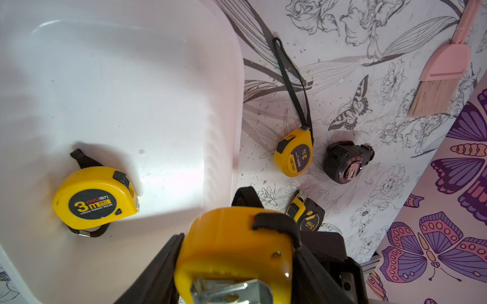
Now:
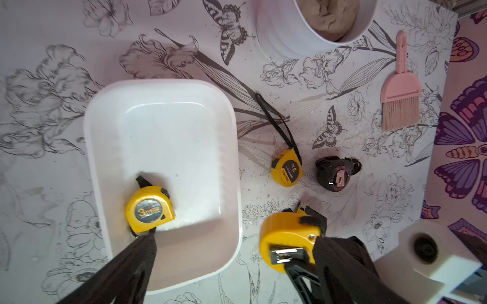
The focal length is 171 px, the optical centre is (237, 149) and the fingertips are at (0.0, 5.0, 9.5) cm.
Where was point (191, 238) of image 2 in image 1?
[162, 229]
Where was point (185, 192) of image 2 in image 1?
[155, 175]
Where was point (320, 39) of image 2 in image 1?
out of view
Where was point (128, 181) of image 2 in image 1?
[55, 156]
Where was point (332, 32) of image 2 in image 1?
out of view
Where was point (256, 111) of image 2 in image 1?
[269, 68]
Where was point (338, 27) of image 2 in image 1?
out of view
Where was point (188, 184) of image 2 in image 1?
[159, 165]
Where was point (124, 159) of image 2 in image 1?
[42, 120]
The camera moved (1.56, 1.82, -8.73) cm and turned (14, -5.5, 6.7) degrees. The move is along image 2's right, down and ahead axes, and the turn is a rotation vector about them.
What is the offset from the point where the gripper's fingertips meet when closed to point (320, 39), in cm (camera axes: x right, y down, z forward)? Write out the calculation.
In image 1: out of view, so can't triangulate
Depth by eye ≈ 18.0 cm
Right of the camera ≈ 8.8 cm
Down from the camera ≈ -10.9 cm
From the fingertips = (right, down, depth) − fingertips = (8.8, -10.9, 18.0) − (0.0, 5.0, 9.5) = (8.8, -15.9, 8.5) cm
Between the fingers? no
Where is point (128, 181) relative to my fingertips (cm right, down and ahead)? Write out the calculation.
In image 1: (55, 156)
Lens distortion: small
Corrected for the turn = (55, 156) rotated by (-14, 5.5, -6.7) degrees = (83, 216)
Shift in x = 83 − 128 = -45 px
Pixels from centre = 83 − 237 = -154 px
Depth = (focal length × move right − pixels from centre × move ahead) ÷ shift = (171 × 1.56 − (-154) × (-8.73)) ÷ (-45) = (266.76 − 1344.42) ÷ (-45) = -1077.66 ÷ (-45) = 23.9 cm
Right of the camera ≈ -15.4 cm
Down from the camera ≈ 4.1 cm
From the fingertips = (right, down, depth) − fingertips = (-15.4, 4.1, 23.9) − (0.0, 5.0, 9.5) = (-15.4, -0.9, 14.4) cm
Between the fingers? no
